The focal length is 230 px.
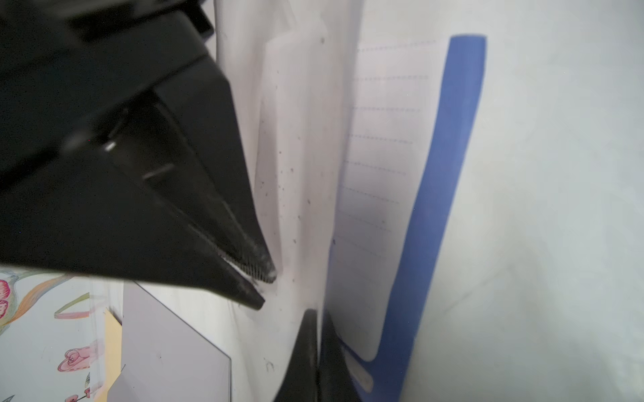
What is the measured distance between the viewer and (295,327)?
10.9 cm

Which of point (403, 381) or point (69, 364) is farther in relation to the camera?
point (69, 364)

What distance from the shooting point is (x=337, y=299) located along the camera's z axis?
94 millimetres

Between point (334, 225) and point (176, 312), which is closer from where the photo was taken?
point (334, 225)

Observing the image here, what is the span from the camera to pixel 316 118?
0.10m

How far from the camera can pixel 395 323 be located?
0.08 metres

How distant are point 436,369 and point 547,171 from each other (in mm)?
64

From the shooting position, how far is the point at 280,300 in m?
0.11

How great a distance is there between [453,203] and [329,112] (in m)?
0.06

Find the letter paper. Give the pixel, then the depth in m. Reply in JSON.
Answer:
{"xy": [379, 167], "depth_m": 0.082}

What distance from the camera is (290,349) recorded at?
4.39 inches

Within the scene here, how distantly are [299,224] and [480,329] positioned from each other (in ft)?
0.24

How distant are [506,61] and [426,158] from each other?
30 mm

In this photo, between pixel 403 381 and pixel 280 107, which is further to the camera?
pixel 280 107

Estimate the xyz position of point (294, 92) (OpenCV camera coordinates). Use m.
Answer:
(-0.011, -0.045, 0.104)

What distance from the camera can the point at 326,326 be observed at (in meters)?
0.08

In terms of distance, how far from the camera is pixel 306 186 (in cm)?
10.2

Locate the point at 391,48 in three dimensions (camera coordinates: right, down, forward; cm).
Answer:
(2.5, -4.7, 7.8)
